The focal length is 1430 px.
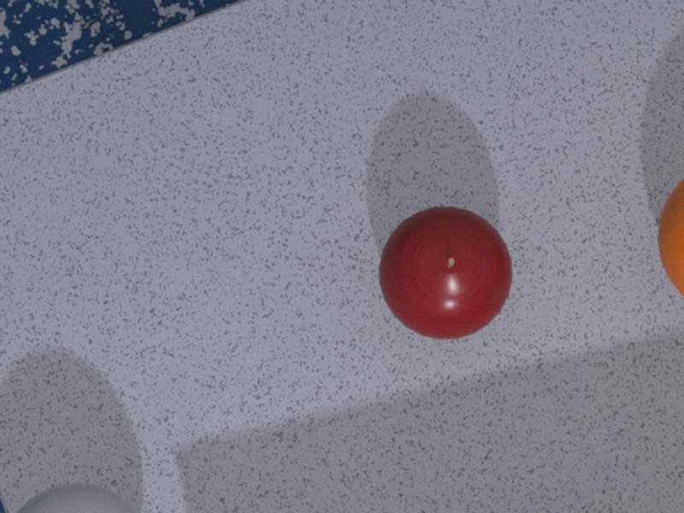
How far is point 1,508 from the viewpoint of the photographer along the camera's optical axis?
1.436m

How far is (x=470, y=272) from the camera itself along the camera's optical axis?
631 millimetres

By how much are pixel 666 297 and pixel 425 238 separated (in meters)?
0.131

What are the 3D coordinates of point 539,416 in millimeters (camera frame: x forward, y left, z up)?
(677, -94, -76)

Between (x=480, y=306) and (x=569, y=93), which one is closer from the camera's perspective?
(x=480, y=306)

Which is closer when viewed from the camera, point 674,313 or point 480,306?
point 480,306

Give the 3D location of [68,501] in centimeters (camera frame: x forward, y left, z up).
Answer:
(61.8, 11.8, -10.6)

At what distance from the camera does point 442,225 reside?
0.638 metres

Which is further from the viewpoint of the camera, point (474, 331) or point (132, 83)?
point (132, 83)

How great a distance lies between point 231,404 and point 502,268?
0.146 meters

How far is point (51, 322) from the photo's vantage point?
684mm

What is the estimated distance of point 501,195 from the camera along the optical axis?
693 millimetres

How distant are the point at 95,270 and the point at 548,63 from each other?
0.797 ft

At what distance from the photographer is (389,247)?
2.124 ft

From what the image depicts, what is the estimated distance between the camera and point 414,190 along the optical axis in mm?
693

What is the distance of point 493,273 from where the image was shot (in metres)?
0.636

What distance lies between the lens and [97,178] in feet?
2.278

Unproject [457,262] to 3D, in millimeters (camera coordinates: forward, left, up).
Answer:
(631, -51, -2)

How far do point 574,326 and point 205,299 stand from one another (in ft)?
0.580

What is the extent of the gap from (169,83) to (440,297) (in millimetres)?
179

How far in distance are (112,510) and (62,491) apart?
2.4 centimetres
